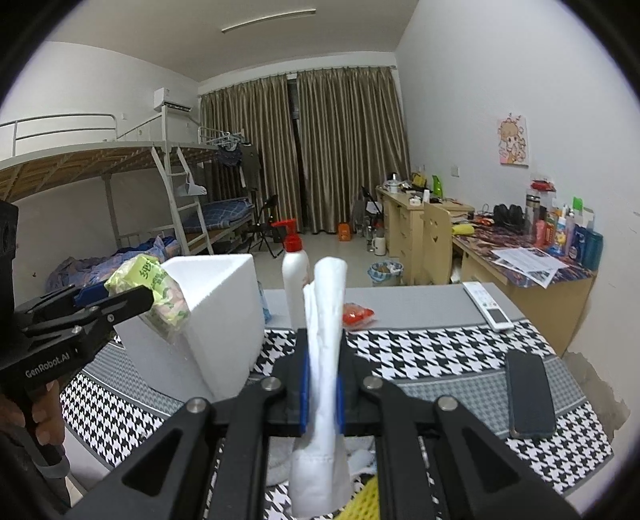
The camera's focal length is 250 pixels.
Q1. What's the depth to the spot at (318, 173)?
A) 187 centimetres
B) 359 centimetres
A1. B

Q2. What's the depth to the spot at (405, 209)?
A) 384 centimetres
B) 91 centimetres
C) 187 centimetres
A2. C

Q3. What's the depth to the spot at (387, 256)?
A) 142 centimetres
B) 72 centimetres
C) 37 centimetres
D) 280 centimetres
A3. D

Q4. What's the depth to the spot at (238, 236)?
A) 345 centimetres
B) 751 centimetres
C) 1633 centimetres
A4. A

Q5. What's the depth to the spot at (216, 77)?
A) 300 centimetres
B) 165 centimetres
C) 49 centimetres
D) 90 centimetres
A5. A

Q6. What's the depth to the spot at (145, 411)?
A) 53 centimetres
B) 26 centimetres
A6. B

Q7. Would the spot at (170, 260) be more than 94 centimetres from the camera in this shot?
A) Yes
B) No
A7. B

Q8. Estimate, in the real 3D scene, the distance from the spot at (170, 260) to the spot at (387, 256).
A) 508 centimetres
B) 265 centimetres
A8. B

